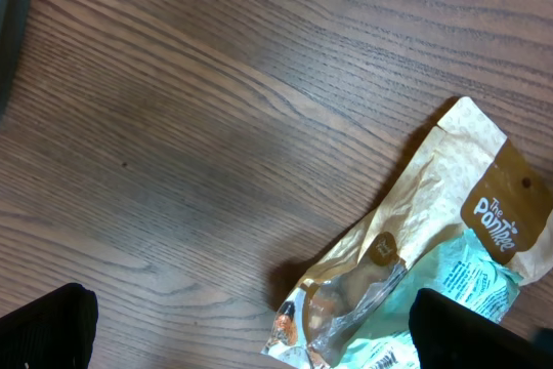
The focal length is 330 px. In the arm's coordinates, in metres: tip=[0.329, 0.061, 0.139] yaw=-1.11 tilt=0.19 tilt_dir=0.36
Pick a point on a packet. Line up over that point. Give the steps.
Packet: pixel (468, 186)
Spot straight below the gripper: (244, 178)
Error right in the image: about 0.149 m
Error up in the image: about 0.002 m
Image right, in the arm's axes = (cos(yaw), sin(yaw)) = (cos(-1.11), sin(-1.11)) = (0.445, -0.896)
Image up, in the arm's axes = (-sin(yaw), cos(yaw)) = (0.896, 0.445)
Move = error right * image right + error up * image up = 0.149 * (0.445, -0.896) + 0.002 * (0.896, 0.445) = (0.068, -0.133) m
Goal = tip + move = (0.329, 0.061) + (0.068, -0.133) = (0.397, -0.072) m
Distance to move = sqrt(0.068^2 + (-0.133)^2) = 0.149 m
Lined up to begin with (within 0.02 m)? 0.149 >= 0.02, so no
